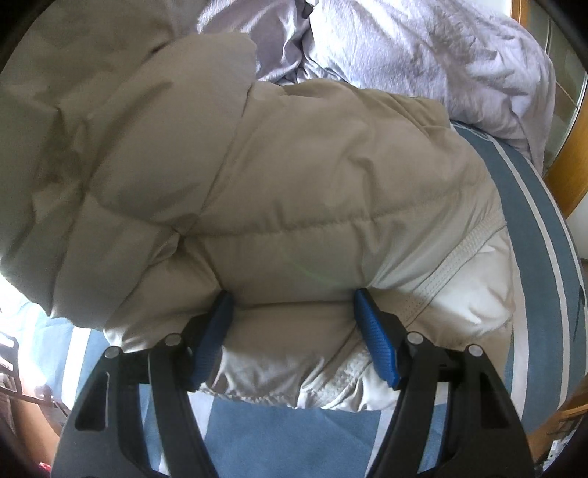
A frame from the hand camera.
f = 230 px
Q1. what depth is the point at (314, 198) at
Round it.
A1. 9 centimeters.

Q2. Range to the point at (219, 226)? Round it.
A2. 9 centimeters.

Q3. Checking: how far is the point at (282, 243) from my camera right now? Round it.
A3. 9 centimeters.

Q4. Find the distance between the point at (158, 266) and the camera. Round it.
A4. 9 centimeters.

